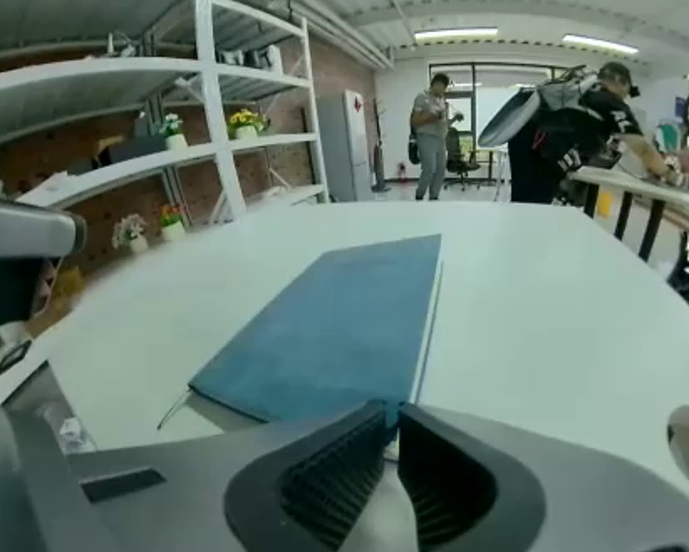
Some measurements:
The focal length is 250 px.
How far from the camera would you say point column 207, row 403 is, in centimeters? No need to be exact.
16cm.

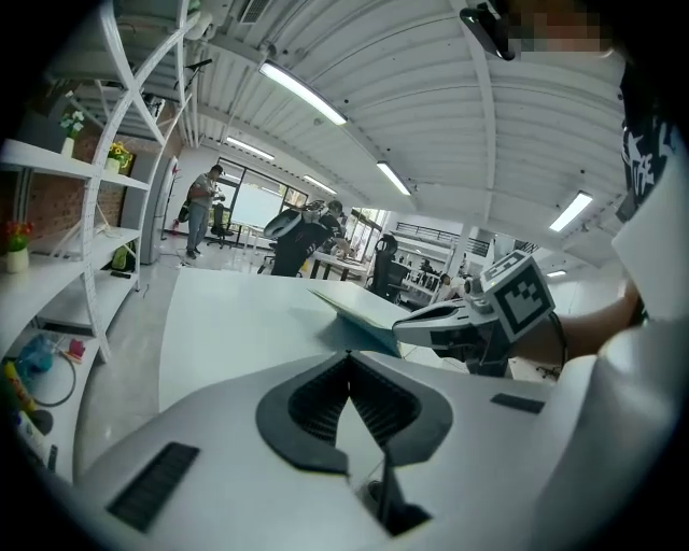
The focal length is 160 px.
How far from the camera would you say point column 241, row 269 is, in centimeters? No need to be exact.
279cm.

